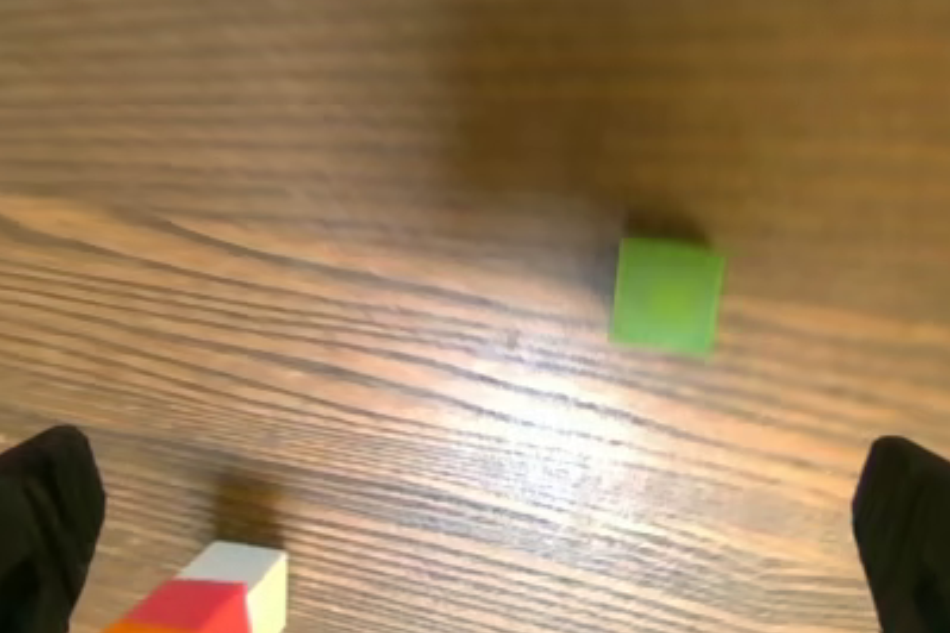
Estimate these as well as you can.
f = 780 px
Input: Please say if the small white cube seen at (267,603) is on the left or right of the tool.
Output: Left.
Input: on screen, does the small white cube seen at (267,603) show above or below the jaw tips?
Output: Below.
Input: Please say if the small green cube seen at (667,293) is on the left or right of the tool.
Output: Right.
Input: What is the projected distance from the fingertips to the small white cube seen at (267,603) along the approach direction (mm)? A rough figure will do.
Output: 79 mm.
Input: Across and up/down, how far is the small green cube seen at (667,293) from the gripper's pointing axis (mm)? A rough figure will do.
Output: 47 mm to the right; 31 mm down.
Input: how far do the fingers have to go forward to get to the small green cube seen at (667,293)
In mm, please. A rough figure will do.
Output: 93 mm.
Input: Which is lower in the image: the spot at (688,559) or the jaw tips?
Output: The spot at (688,559).
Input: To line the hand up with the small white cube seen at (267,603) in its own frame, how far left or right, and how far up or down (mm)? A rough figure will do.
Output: 64 mm to the left; 134 mm down.
